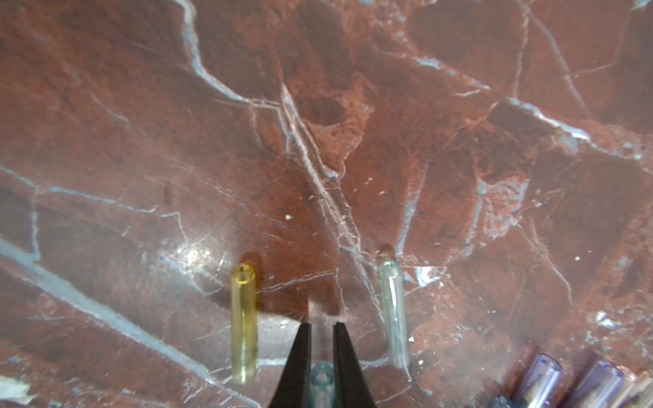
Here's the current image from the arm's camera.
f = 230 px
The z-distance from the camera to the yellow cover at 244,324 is 93mm.
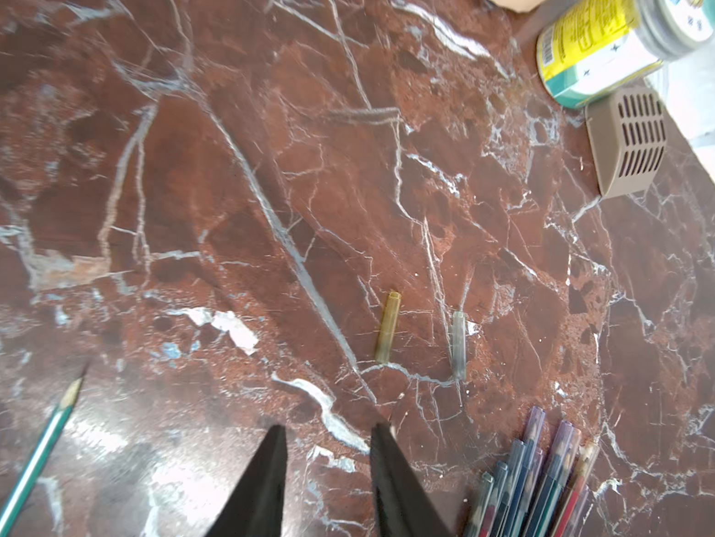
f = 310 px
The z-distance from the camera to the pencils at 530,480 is 271mm.
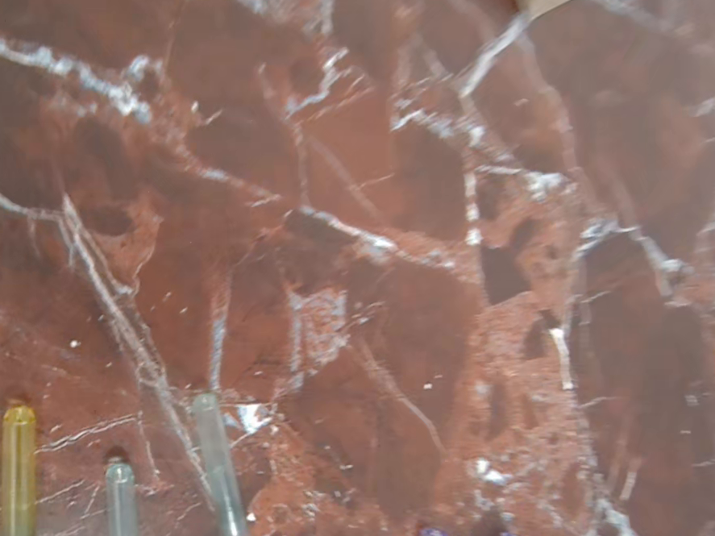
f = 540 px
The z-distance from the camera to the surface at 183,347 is 170mm.
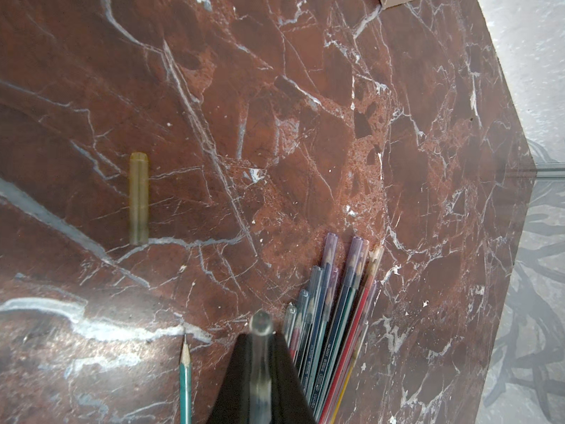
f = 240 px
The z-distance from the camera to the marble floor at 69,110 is 106mm.
